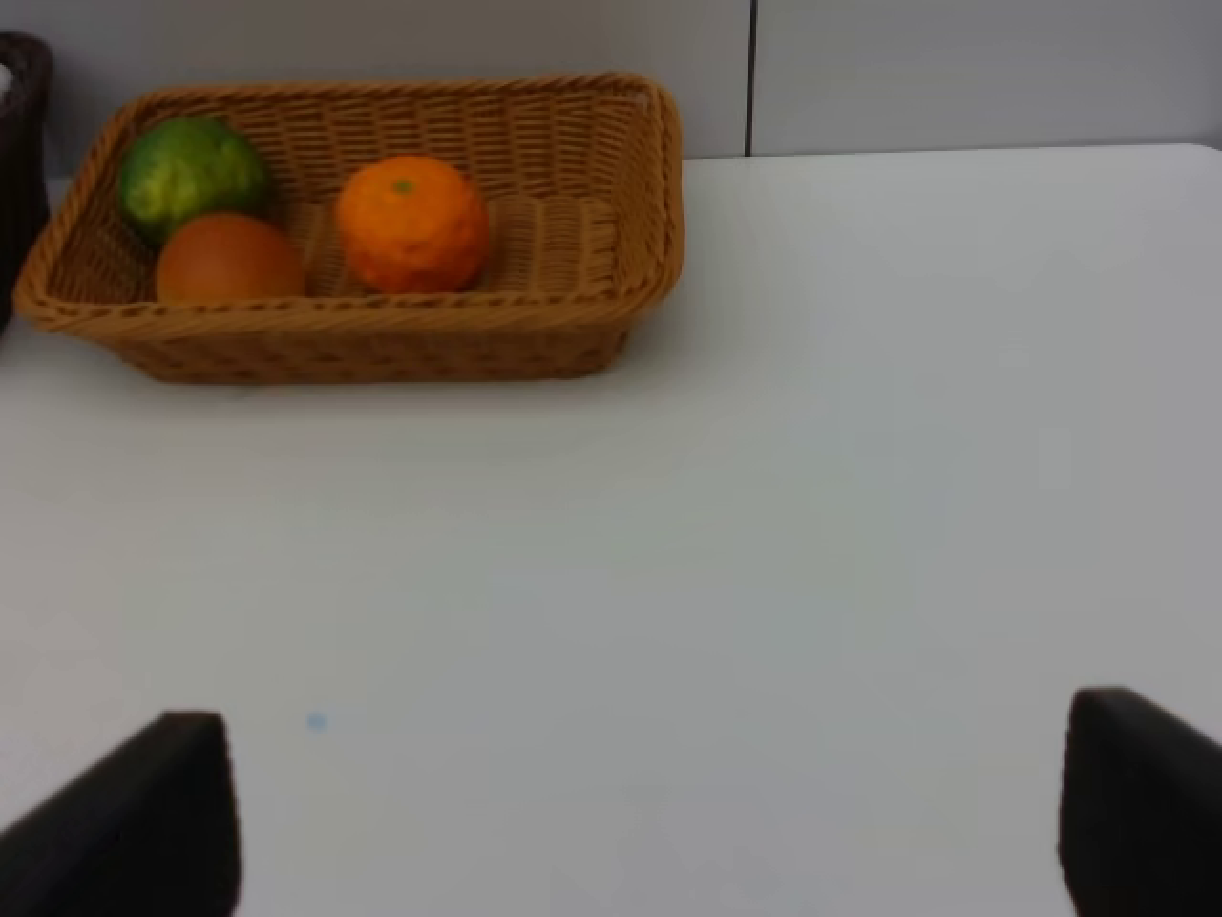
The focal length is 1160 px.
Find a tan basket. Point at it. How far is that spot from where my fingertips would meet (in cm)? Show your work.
Where the fingertips would meet: at (639, 750), depth: about 12.0 cm
Tan basket: at (575, 157), depth: about 65.1 cm
Ahead = object depth - fingertip depth = 65.1 - 12.0 = 53.1 cm
Right of the fingertips: about -2.5 cm
Down from the fingertips: about -19.9 cm
Total distance = sqrt(ahead^2 + right^2 + down^2) = sqrt(53.1^2 + (-2.5)^2 + (-19.9)^2) = 56.8 cm
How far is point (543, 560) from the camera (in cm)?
48.5
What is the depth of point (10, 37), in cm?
64.4
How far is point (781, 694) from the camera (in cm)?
43.5
